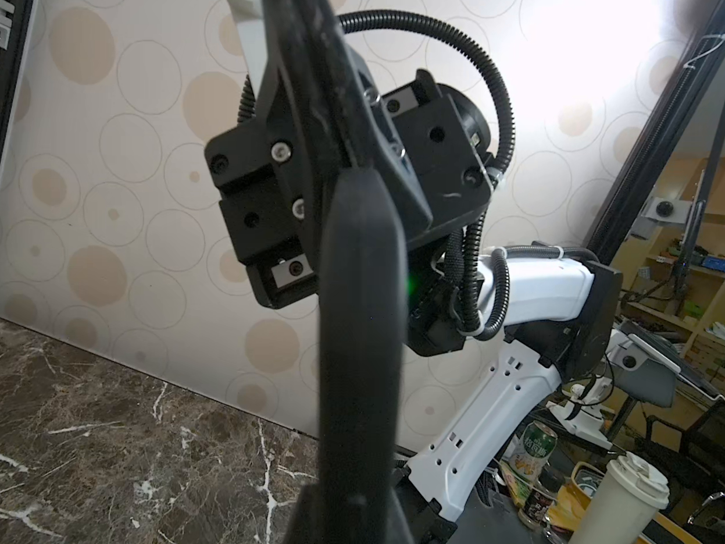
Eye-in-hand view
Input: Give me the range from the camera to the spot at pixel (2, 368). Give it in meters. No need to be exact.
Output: About 0.52 m
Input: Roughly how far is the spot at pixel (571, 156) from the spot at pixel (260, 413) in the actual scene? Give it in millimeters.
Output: About 720 mm
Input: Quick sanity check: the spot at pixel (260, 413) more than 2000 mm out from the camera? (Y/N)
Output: N
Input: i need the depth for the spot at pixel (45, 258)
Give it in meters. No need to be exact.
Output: About 0.67 m
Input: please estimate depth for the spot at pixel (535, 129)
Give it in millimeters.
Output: About 683 mm
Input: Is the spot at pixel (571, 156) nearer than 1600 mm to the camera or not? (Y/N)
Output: Y
